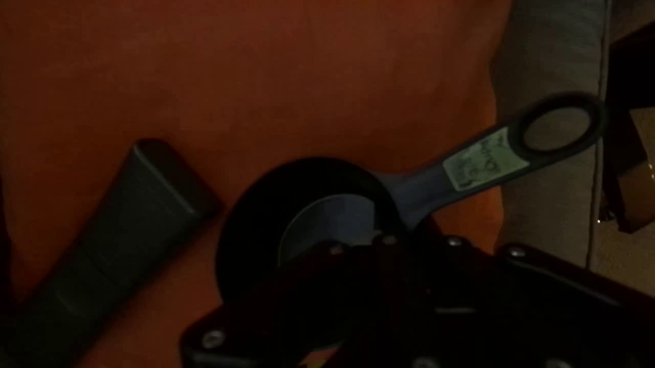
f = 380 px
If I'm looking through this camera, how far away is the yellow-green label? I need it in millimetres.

144 mm

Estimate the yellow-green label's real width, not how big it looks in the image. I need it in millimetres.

16 mm

